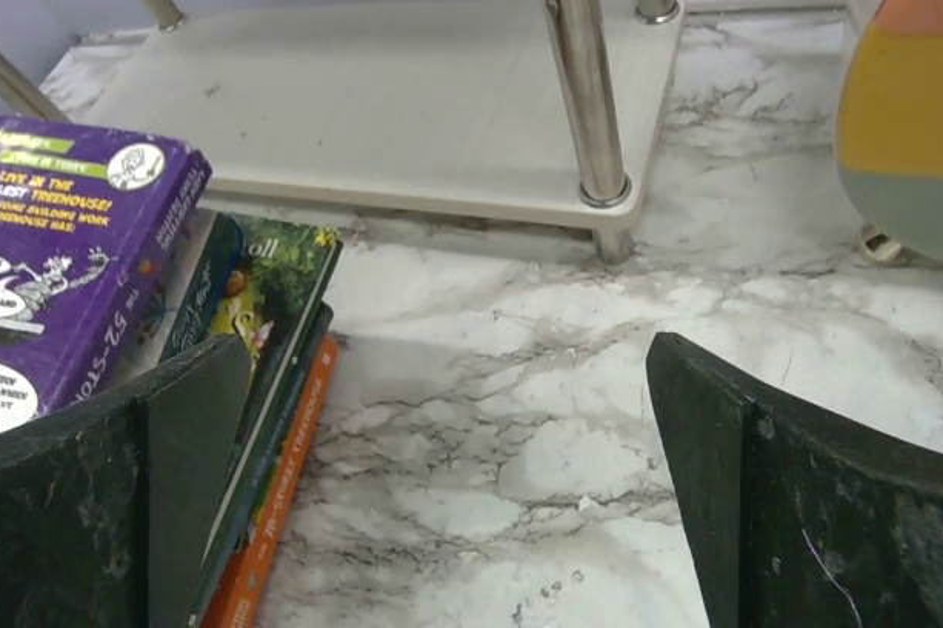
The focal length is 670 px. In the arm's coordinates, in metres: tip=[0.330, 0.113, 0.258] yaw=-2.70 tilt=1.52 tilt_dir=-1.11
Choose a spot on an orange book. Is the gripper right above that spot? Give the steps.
Orange book: pixel (245, 577)
Spot straight below the gripper: (591, 574)
Error right in the picture: about -0.175 m
Error up in the picture: about 0.001 m
Picture right, in the arm's axes = (cos(yaw), sin(yaw)) = (cos(-2.70), sin(-2.70)) = (-0.904, -0.427)
Picture up, in the arm's axes = (-sin(yaw), cos(yaw)) = (0.427, -0.904)
Move = error right * picture right + error up * picture up = -0.175 * (-0.904, -0.427) + 0.001 * (0.427, -0.904) = (0.159, 0.074) m
Target = tip + move = (0.330, 0.113) + (0.159, 0.074) = (0.489, 0.187) m
Distance to move = sqrt(0.159^2 + 0.074^2) = 0.175 m
Lined up (within 0.02 m)? 0.175 >= 0.02, so no
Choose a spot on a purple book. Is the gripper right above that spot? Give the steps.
Purple book: pixel (0, 227)
Spot straight below the gripper: (591, 574)
Error right in the picture: about -0.183 m
Error up in the picture: about 0.088 m
Picture right, in the arm's axes = (cos(yaw), sin(yaw)) = (cos(-2.70), sin(-2.70)) = (-0.904, -0.427)
Picture up, in the arm's axes = (-sin(yaw), cos(yaw)) = (0.427, -0.904)
Move = error right * picture right + error up * picture up = -0.183 * (-0.904, -0.427) + 0.088 * (0.427, -0.904) = (0.203, -0.001) m
Target = tip + move = (0.330, 0.113) + (0.203, -0.001) = (0.533, 0.112) m
Distance to move = sqrt(0.203^2 + (-0.001)^2) = 0.203 m
Lined up (within 0.02 m)? 0.203 >= 0.02, so no
